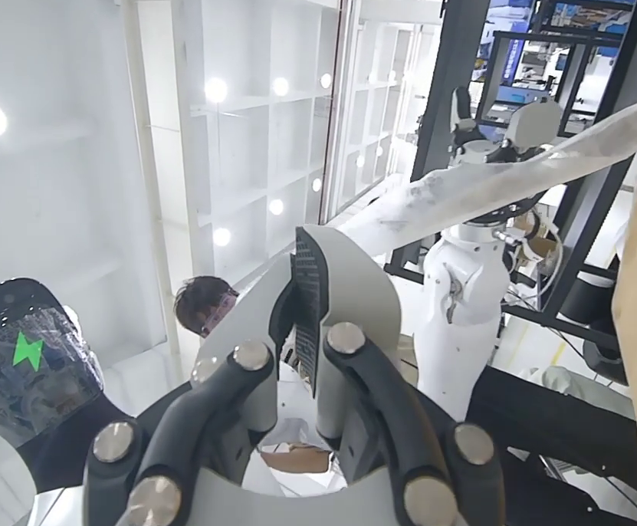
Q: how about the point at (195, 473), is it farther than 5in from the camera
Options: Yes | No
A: No
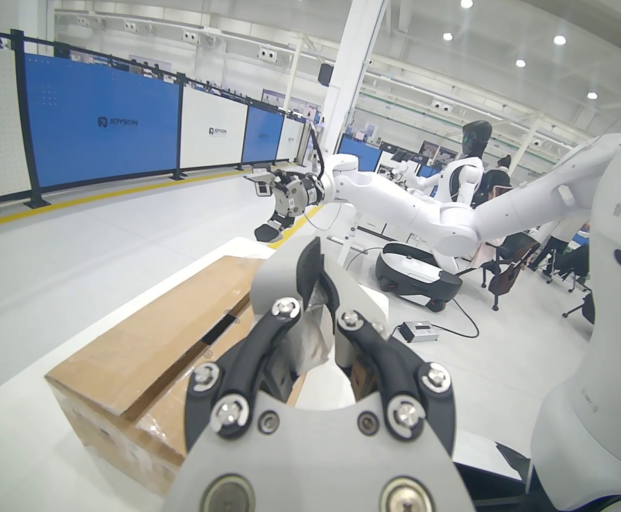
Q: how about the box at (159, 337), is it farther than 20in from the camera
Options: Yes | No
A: No
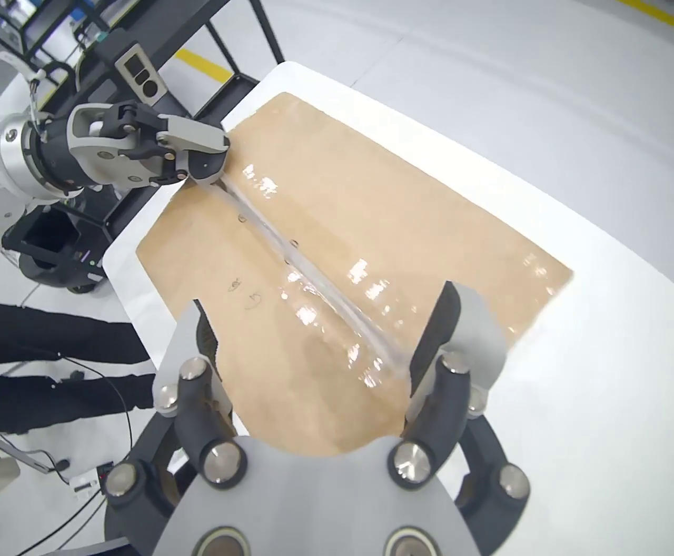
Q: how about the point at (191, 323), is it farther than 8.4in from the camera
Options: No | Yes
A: No
